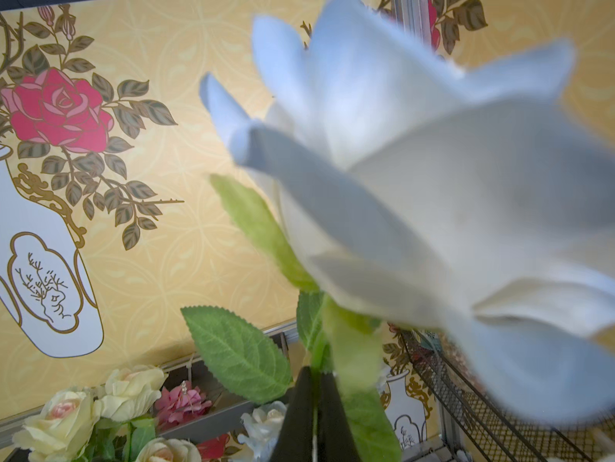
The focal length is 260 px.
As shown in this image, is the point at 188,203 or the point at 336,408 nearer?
the point at 336,408

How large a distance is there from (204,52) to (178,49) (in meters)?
0.04

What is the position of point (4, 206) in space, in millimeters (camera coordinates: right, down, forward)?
(-454, -34, 394)

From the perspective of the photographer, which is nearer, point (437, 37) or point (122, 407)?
point (122, 407)

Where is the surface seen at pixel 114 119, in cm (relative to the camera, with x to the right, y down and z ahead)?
(-29.8, -15.9, 40.3)

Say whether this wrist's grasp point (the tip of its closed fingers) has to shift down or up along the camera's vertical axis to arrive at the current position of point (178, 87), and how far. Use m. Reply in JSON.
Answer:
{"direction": "up", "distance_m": 0.263}

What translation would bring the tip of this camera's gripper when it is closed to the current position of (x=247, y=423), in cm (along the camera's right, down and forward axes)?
(-7.5, 16.8, 22.1)

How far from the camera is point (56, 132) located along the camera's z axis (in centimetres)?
39.1

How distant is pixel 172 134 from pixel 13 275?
323 millimetres

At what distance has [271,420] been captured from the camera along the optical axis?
0.32 m

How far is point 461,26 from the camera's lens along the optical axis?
1.198ft

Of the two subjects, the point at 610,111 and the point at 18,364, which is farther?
the point at 18,364

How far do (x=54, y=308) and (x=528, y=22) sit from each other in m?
0.76

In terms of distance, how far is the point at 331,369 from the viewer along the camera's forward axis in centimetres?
9.0

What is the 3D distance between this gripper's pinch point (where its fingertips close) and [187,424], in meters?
0.35

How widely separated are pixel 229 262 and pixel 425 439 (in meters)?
0.64

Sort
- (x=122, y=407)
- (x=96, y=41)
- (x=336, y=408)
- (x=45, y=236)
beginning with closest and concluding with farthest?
(x=336, y=408)
(x=122, y=407)
(x=96, y=41)
(x=45, y=236)

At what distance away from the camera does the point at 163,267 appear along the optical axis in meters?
0.46

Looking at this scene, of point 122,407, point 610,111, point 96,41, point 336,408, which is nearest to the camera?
point 336,408

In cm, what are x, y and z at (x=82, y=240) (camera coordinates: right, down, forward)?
(-36.5, 1.4, 42.5)

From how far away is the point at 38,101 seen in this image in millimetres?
378

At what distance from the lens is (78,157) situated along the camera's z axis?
403 millimetres

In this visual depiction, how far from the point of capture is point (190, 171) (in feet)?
1.44

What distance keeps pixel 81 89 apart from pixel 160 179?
0.498 feet

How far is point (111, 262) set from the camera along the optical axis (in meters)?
0.44

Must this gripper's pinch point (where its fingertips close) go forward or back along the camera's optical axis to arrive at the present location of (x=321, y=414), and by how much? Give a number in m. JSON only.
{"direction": "back", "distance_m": 0.024}

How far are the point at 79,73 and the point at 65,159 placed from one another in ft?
0.39
